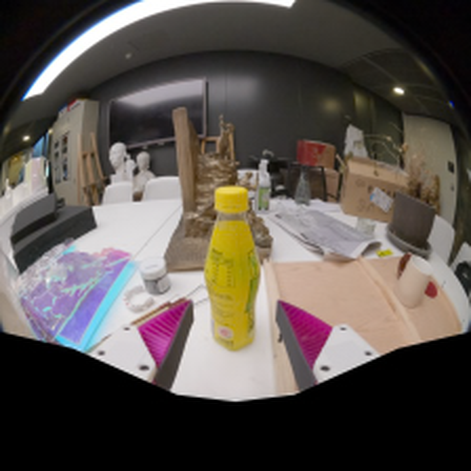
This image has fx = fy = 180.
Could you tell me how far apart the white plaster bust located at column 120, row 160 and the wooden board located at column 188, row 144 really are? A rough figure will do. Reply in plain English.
Straight-line distance, the white plaster bust located at column 120, row 160 to the wooden board located at column 188, row 144: 207 cm.

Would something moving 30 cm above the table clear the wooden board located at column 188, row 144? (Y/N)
N

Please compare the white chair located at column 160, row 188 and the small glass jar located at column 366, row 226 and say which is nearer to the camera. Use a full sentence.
Checking the white chair located at column 160, row 188 against the small glass jar located at column 366, row 226, the one with less depth is the small glass jar.

